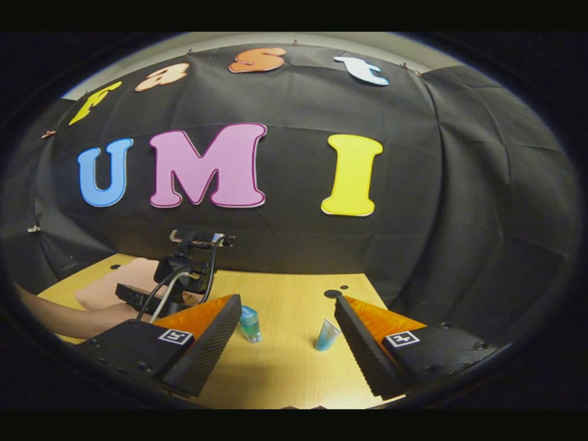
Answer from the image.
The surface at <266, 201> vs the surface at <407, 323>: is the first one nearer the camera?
no
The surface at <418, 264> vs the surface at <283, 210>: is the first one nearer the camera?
no
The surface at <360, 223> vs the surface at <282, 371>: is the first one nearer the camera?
no
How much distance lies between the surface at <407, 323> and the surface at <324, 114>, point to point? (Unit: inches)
about 22.9 inches
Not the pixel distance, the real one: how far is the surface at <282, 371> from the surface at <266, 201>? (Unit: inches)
about 18.9 inches
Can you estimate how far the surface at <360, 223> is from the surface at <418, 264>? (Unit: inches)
about 14.4 inches
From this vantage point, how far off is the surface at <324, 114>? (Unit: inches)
about 19.2 inches
